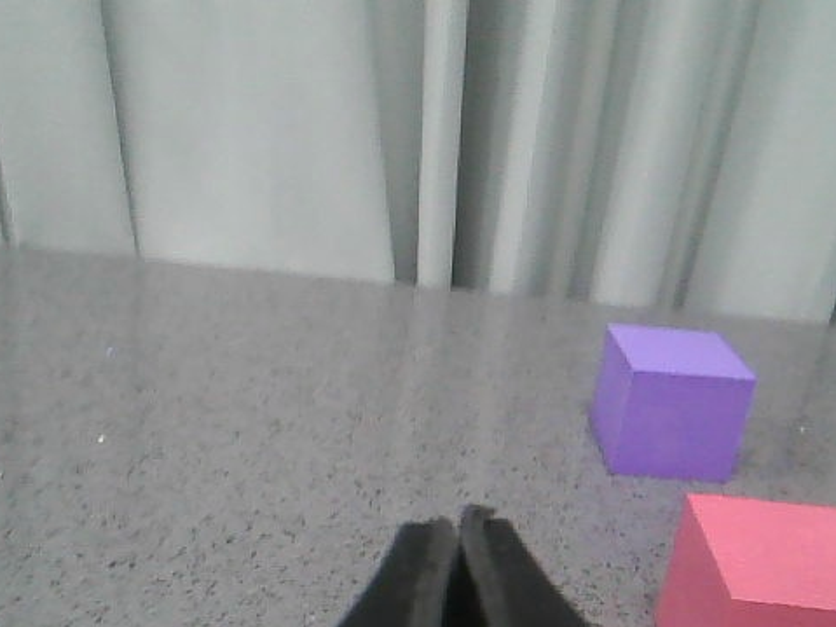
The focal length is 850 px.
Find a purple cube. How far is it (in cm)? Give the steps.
Location: (674, 390)
Opposite edges: (595, 397), (748, 410)
Apparent span = sqrt((748 - 595)^2 + (410 - 397)^2) = 154 px
Physical span: about 7.9 cm
Depth = focal length * physical span / apparent span = 850 * 7.9 / 154 = 43.6 cm
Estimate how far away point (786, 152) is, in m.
0.646
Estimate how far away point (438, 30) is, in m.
0.598
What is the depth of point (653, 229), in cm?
67.0
